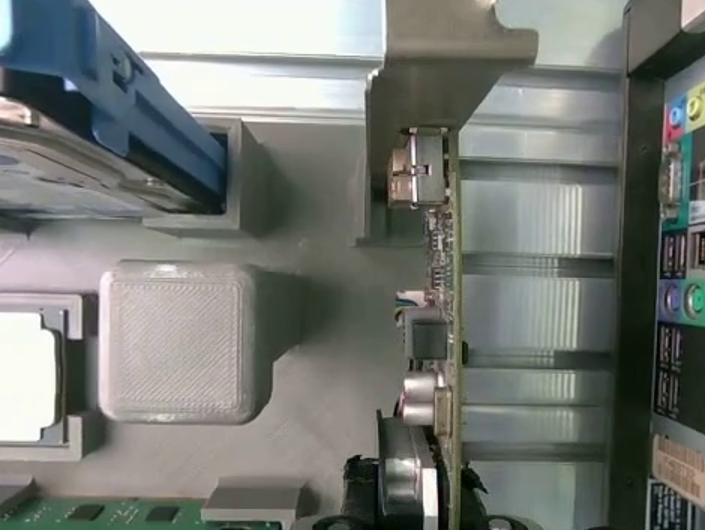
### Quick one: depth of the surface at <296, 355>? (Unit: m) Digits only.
0.242

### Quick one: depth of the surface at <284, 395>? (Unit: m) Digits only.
0.242

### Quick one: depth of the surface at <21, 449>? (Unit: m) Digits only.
0.230

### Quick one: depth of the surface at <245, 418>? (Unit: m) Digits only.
0.103

